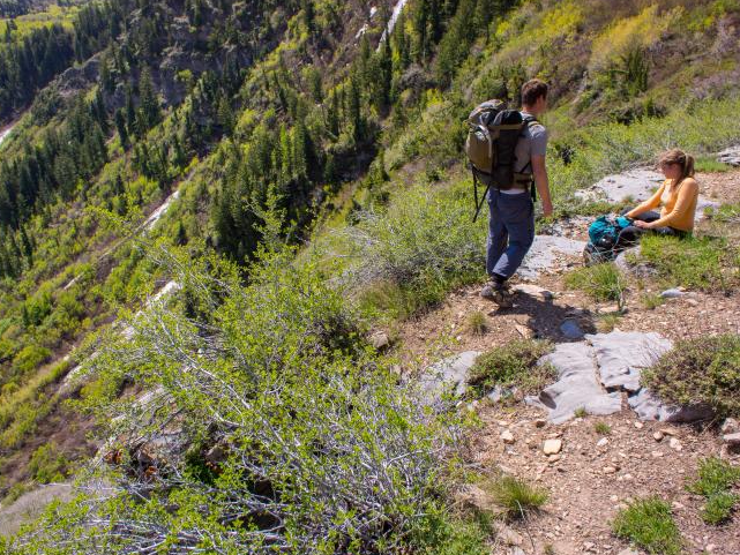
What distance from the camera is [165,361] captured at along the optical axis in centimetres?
420

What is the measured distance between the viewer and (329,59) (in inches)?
2568

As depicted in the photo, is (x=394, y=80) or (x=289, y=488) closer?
(x=289, y=488)

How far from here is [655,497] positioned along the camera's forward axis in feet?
9.48

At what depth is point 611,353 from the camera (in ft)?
13.6

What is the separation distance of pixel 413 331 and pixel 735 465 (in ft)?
10.4

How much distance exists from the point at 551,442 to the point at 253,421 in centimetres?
221

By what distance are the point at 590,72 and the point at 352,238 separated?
1396cm

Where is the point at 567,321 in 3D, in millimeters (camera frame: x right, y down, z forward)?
(1993, 445, 4882)

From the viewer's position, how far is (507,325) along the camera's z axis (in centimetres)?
503

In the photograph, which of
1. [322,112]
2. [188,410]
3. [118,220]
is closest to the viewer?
[188,410]

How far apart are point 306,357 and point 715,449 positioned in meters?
3.30

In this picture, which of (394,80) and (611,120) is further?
(394,80)

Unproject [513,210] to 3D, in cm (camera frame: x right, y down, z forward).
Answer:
(146, -68, 493)

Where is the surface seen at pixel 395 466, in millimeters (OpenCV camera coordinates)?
(169, 1271, 3179)

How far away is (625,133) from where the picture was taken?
10803 mm

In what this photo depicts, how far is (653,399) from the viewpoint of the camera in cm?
356

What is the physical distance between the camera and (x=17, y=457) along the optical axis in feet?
122

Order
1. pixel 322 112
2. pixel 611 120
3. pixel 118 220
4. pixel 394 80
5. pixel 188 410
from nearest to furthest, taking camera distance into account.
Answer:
pixel 188 410
pixel 118 220
pixel 611 120
pixel 394 80
pixel 322 112

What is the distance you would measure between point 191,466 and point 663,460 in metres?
3.85

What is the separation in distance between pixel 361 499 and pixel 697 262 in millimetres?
4236

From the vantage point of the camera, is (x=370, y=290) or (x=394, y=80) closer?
(x=370, y=290)

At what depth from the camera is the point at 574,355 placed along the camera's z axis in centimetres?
427
